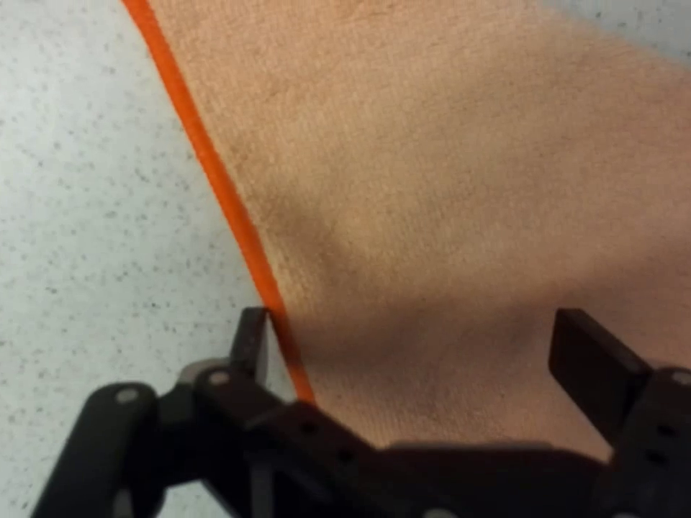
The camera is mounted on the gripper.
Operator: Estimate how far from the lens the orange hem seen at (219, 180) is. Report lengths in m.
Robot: 0.165
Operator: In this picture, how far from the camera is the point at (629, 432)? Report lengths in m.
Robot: 0.095
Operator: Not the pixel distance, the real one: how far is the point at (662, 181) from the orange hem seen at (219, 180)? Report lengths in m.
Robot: 0.141
